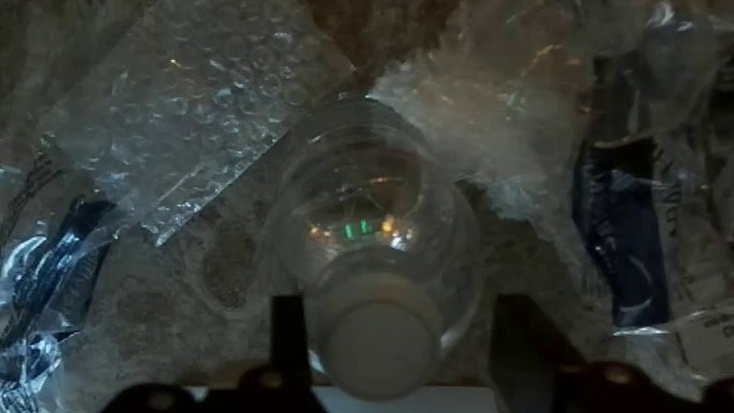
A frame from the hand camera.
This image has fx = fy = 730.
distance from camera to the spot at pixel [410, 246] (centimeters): 19.8
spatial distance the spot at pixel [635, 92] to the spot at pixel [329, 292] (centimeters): 14.9
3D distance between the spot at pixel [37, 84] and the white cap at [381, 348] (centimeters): 24.9
